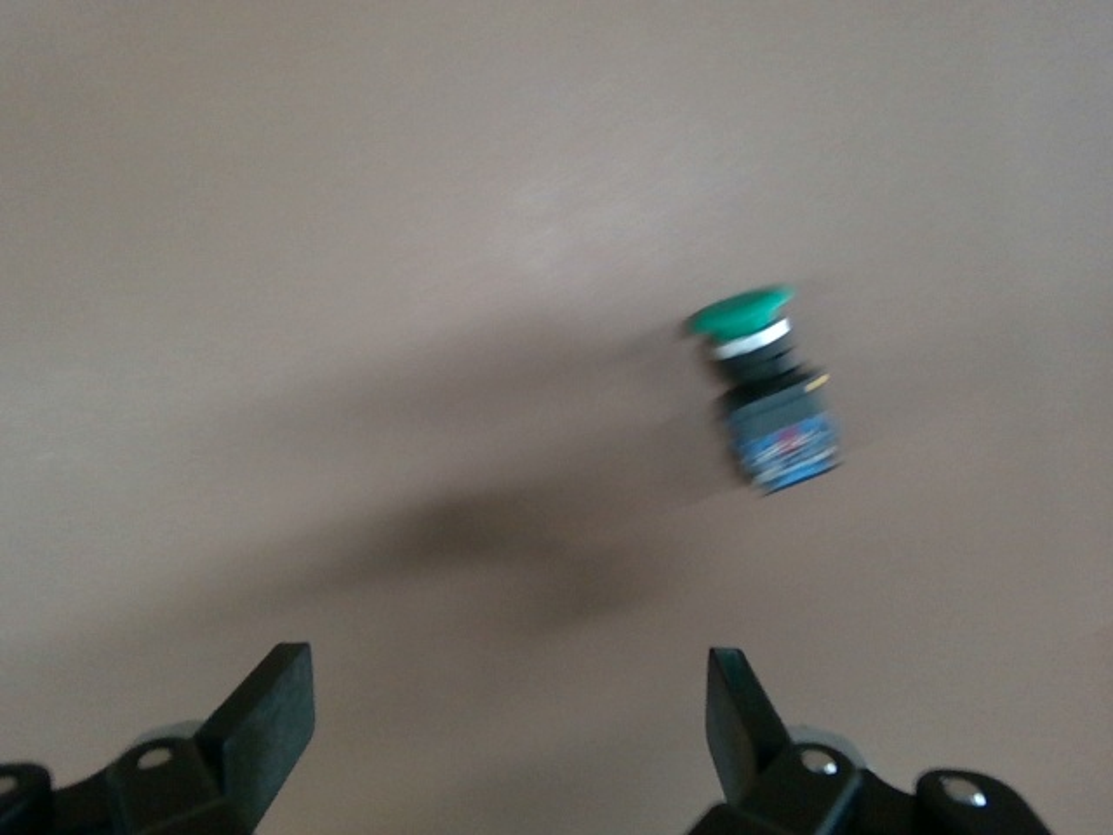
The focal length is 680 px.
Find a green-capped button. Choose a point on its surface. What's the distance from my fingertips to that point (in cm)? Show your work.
Where the fingertips would meet: pixel (516, 665), depth ≈ 16.4 cm
Green-capped button: pixel (766, 392), depth ≈ 27.2 cm
Forward = object depth - fingertip depth = 27.2 - 16.4 = 10.8 cm
Right of the fingertips ≈ 9.4 cm
Down from the fingertips ≈ -7.1 cm
Total distance = √(forward² + right² + down²) = √(10.8² + 9.4² + (-7.1)²) = 16.0 cm
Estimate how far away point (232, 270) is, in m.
0.286
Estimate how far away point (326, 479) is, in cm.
30.2
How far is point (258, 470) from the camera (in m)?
0.302
